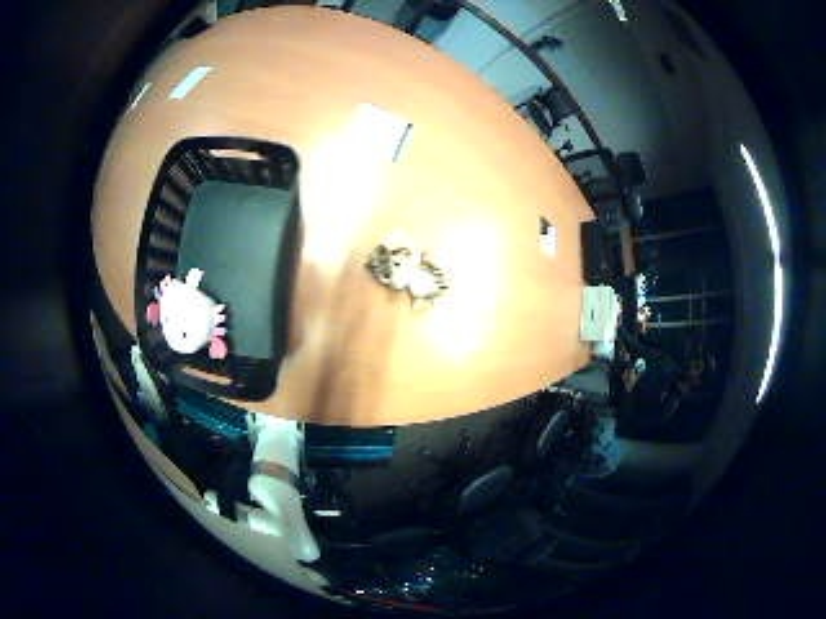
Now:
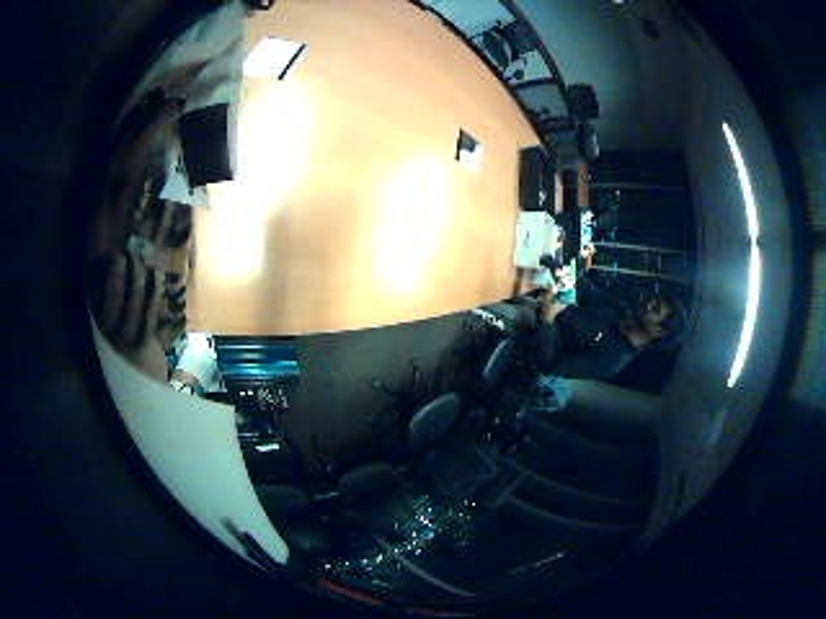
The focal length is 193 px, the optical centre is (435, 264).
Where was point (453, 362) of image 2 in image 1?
[502, 433]
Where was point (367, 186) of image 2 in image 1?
[477, 283]
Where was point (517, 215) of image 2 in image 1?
[582, 291]
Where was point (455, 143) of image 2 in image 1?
[537, 229]
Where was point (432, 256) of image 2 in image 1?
[521, 343]
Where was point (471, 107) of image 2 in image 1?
[543, 190]
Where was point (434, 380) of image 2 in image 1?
[481, 451]
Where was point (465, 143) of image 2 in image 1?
[543, 229]
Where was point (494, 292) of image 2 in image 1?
[563, 369]
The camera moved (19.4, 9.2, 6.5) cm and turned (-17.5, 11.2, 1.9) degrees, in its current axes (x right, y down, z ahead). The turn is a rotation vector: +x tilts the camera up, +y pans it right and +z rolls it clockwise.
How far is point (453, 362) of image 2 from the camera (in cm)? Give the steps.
Match in image 1: (502, 433)
Lens distortion: too large to triangulate
Depth ≈ 207.2 cm
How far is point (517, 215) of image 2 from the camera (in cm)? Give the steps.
Match in image 1: (582, 291)
Lens distortion: too large to triangulate
Depth ≈ 109.3 cm
